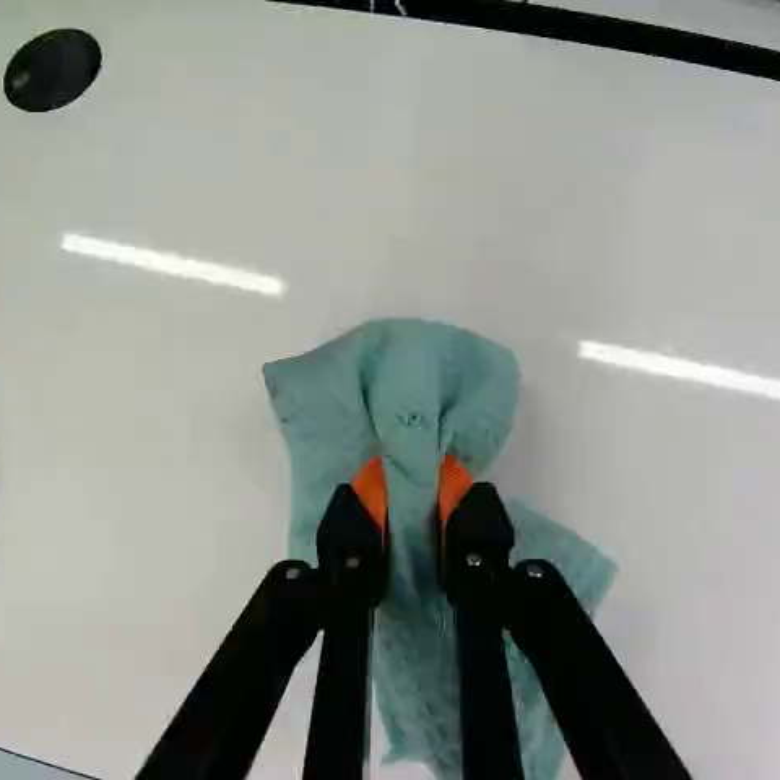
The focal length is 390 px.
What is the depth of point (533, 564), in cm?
12.6
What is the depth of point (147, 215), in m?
0.297
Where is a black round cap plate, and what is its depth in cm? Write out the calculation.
Position in the image: (54, 69)
Edge pixels: (5, 93), (98, 47)
Apparent size = sqrt((98 - 5)**2 + (93 - 47)**2) = 104 px
True size ~ 9.0 cm
Depth = focal length * true size / apparent size = 390 * 9.0 / 104 = 33.8 cm
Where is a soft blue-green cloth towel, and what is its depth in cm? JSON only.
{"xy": [407, 390], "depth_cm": 14.7}
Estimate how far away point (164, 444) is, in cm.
26.8
